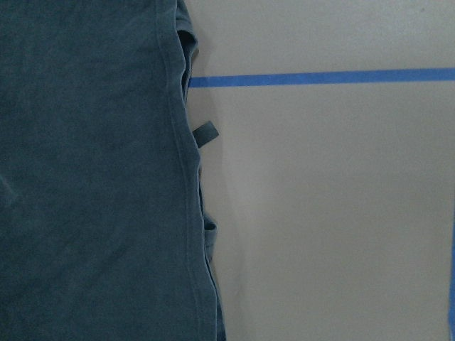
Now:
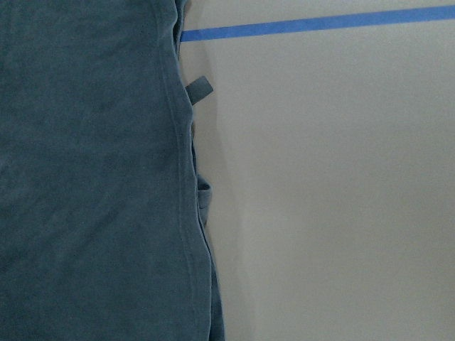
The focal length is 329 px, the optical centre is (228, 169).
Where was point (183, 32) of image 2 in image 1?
[190, 79]
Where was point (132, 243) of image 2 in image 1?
[142, 276]
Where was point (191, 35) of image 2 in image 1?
[198, 82]
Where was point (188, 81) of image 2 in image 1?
[194, 125]
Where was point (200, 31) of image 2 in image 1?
[207, 78]
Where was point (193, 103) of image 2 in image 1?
[199, 146]
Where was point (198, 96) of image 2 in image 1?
[205, 140]
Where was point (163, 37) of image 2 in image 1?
[172, 84]
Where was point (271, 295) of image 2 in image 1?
[271, 327]
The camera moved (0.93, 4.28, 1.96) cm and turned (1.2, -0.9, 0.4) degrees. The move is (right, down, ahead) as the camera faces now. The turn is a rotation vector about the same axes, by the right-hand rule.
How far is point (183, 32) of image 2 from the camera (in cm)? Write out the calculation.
Match in image 1: (190, 79)
Lens distortion: small
With the camera's turn undone = (190, 79) rotated by (-1.2, 0.9, -0.4) degrees = (195, 87)
Disparity in y = 87 − 32 = 55 px
Pixels from centre = 87 − 169 = -82 px
Depth = (focal length × move down − pixels from centre × move ahead) ÷ disparity = (329 × 4.28 − (-82) × 1.96) ÷ 55 = (1408.12 − (-160.72)) ÷ 55 = 1568.84 ÷ 55 = 28.5 cm
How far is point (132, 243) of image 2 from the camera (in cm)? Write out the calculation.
Match in image 1: (142, 276)
Lens distortion: small
With the camera's turn undone = (142, 276) rotated by (-1.2, 0.9, -0.4) degrees = (148, 284)
Disparity in y = 284 − 243 = 41 px
Pixels from centre = 284 − 169 = 115 px
Depth = (focal length × move down − pixels from centre × move ahead) ÷ disparity = (329 × 4.28 − 115 × 1.96) ÷ 41 = (1408.12 − 225.4) ÷ 41 = 1182.72 ÷ 41 = 28.8 cm
